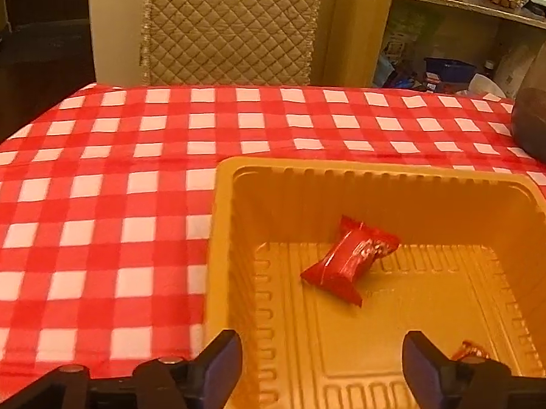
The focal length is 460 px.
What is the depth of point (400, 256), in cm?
37.6
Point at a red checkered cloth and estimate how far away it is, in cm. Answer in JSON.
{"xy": [66, 246], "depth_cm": 32.7}
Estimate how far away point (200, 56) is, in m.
1.03
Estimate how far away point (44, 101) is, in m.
1.79
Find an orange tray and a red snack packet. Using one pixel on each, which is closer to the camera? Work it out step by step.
Orange tray: pixel (486, 252), depth ≈ 39.6 cm
Red snack packet: pixel (360, 243), depth ≈ 33.3 cm
Comparison: 33.3 < 39.6
Closer to the camera: red snack packet
